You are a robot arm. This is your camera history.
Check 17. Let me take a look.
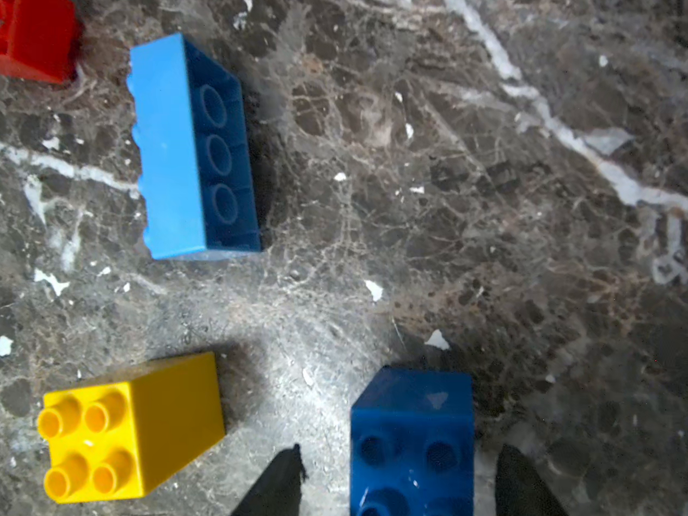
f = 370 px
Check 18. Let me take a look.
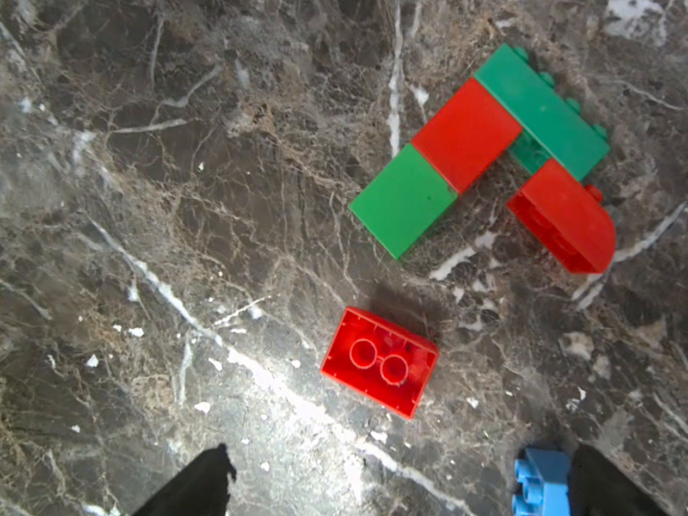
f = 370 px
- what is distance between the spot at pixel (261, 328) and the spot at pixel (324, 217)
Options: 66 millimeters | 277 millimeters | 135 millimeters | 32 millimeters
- 66 millimeters
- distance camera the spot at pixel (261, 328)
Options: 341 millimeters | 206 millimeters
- 206 millimeters
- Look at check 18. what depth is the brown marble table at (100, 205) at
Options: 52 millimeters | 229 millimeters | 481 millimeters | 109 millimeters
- 229 millimeters
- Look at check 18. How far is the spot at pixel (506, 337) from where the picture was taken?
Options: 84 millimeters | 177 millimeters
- 177 millimeters
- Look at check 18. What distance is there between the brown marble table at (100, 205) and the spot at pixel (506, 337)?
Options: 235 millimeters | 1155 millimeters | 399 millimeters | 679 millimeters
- 235 millimeters
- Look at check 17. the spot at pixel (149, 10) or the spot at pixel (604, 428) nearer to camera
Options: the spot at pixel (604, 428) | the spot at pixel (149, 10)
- the spot at pixel (604, 428)
